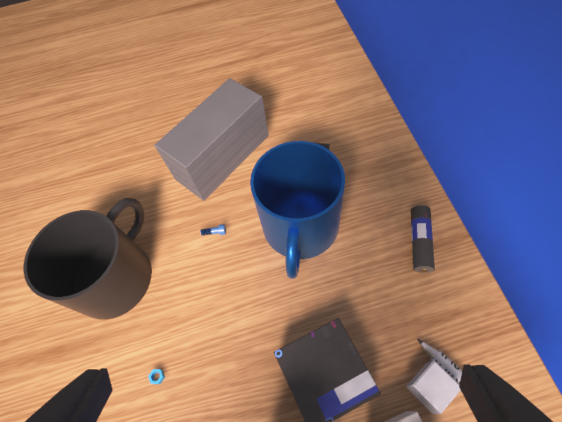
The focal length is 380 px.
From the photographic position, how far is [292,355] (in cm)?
32.9

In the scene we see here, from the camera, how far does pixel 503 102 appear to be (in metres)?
1.27

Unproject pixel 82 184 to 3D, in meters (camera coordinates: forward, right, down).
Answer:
(0.486, -0.257, -0.035)

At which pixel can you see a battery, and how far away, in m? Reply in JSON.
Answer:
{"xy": [422, 239], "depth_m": 0.392}

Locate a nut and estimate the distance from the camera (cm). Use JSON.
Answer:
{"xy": [153, 374], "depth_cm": 36.7}

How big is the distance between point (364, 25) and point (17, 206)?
1.44m

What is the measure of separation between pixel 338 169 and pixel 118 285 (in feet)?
0.78

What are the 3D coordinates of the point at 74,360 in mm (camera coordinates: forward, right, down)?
(384, -211, 153)

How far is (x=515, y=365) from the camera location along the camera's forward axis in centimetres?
35.0

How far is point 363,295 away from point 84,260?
0.31m

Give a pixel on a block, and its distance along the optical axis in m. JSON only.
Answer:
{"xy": [434, 388], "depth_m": 0.320}

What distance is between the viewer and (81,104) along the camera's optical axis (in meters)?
0.55

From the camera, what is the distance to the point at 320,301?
1.284 feet

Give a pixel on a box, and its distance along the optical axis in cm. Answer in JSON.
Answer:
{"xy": [326, 374], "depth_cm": 32.0}

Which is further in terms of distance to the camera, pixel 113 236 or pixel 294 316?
pixel 113 236

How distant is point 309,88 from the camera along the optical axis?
53.2 centimetres

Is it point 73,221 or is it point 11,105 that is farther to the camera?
point 11,105

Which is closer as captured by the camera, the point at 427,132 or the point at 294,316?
the point at 294,316

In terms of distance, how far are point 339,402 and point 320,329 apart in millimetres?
60

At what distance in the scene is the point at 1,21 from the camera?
2.178ft

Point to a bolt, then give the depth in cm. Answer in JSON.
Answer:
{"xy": [214, 230], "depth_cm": 42.9}

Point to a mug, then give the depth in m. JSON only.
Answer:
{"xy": [299, 194], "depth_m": 0.448}

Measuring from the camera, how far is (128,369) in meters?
0.38
